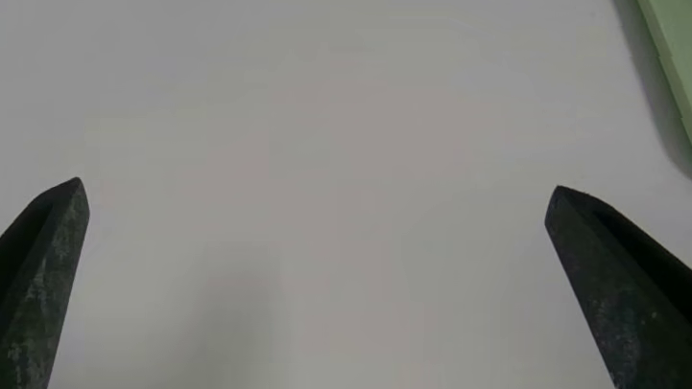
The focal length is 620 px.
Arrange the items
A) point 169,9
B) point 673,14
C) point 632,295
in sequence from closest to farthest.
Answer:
point 632,295
point 169,9
point 673,14

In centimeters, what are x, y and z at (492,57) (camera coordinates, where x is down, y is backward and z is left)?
(-6.8, -32.0, -7.1)

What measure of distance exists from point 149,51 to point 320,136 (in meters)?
0.098

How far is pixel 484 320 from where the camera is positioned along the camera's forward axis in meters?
0.258

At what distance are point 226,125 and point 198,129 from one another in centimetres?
1.4

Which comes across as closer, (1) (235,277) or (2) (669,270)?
(2) (669,270)

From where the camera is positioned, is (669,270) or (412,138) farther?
(412,138)

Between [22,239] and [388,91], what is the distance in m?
0.229

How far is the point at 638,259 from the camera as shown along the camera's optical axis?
106 millimetres

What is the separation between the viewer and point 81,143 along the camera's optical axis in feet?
0.908

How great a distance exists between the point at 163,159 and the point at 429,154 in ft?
0.399

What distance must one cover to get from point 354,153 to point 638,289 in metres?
0.197

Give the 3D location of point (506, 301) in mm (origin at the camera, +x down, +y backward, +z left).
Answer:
(44, -262, -65)

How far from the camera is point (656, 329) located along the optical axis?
0.092 metres

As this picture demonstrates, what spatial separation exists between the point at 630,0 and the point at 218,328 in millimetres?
270

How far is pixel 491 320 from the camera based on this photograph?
258mm

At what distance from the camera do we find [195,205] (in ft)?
0.880

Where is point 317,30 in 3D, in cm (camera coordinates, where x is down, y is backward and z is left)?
(-8.4, -31.9, 1.6)

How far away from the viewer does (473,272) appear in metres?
0.266

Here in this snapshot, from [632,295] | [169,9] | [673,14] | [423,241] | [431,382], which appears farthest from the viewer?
[673,14]

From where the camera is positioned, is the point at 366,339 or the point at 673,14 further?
the point at 673,14

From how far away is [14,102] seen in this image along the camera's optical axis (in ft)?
0.930

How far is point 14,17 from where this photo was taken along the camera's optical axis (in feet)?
1.007
